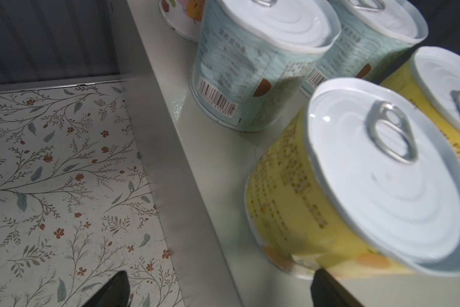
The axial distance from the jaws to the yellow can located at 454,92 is 0.058 metres.
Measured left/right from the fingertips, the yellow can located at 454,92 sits 0.132 metres right.
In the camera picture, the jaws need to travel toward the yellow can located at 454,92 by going up.
